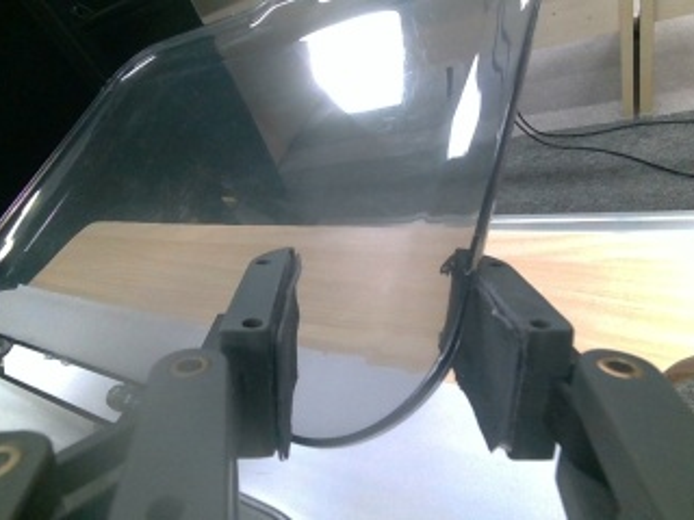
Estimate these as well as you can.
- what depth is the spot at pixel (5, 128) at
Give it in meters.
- Around 1.061 m.
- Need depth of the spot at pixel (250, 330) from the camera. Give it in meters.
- Around 0.073 m.
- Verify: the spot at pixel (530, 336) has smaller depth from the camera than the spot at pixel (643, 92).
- Yes.
